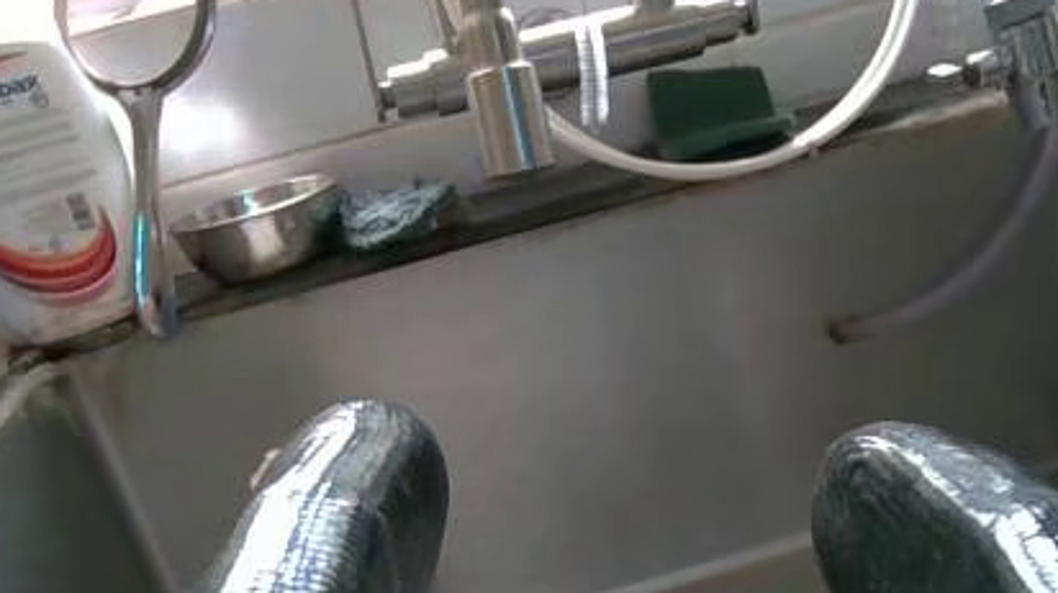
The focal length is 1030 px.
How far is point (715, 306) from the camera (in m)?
0.533
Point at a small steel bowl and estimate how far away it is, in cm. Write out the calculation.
Pixel: (268, 229)
Edge pixels: (187, 256), (336, 207)
Size in the image = sqrt((336 - 187)^2 + (256 - 207)^2) = 157 px
Actual size: about 7.4 cm
Distance from the camera = focal length * actual size / size in the image = 1030 * 7.4 / 157 = 48.5 cm
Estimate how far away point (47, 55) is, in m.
0.459
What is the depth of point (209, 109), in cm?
51.1
